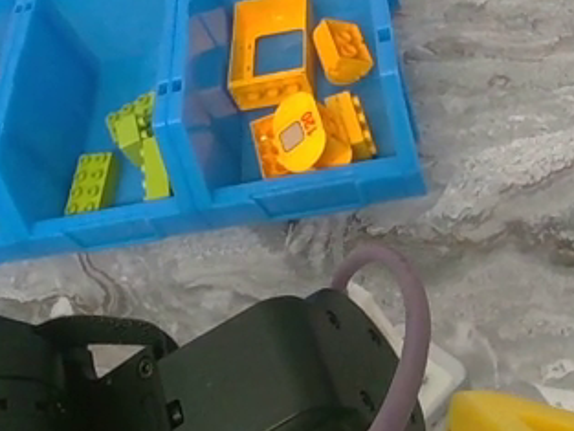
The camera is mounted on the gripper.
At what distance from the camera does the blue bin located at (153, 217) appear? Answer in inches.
roughly 20.0 in
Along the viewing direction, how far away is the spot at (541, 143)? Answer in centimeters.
roughly 50.7 cm
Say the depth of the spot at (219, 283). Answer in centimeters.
roughly 52.9 cm
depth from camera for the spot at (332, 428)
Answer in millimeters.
roughly 198 mm
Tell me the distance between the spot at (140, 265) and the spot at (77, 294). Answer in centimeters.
roughly 5.7 cm
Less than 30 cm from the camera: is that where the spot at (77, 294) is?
nope
